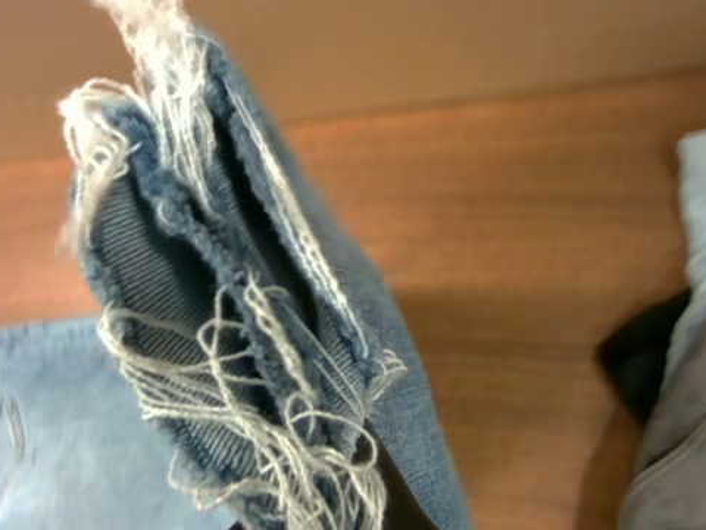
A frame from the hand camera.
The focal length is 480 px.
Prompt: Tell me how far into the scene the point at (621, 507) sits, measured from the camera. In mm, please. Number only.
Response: 295

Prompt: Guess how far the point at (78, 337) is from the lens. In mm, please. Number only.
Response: 474

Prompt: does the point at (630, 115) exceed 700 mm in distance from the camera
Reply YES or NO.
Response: NO.

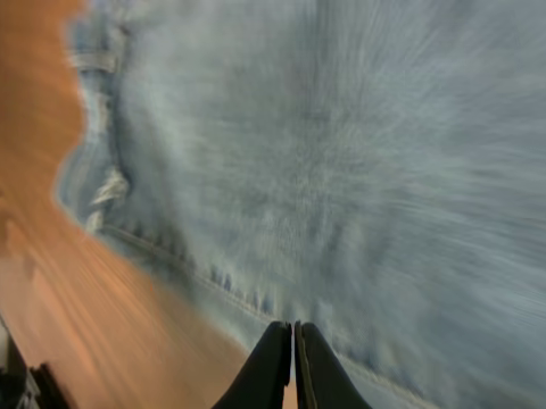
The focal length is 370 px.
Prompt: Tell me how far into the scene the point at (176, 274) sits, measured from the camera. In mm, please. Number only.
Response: 272

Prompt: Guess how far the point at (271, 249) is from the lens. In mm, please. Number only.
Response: 209

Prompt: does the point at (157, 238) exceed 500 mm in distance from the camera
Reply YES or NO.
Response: NO.

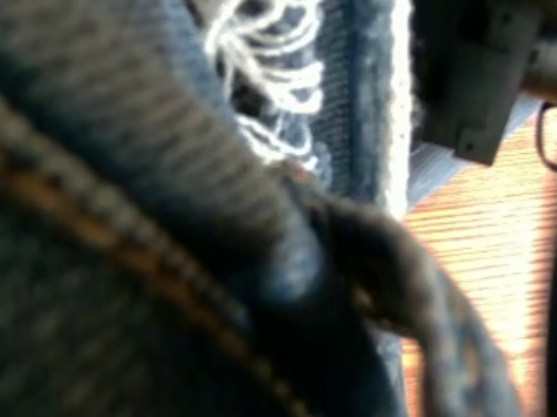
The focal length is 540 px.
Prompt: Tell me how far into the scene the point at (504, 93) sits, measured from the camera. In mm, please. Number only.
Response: 165

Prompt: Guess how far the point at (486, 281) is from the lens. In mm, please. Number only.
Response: 338

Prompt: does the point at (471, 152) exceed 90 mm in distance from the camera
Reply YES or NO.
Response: YES.

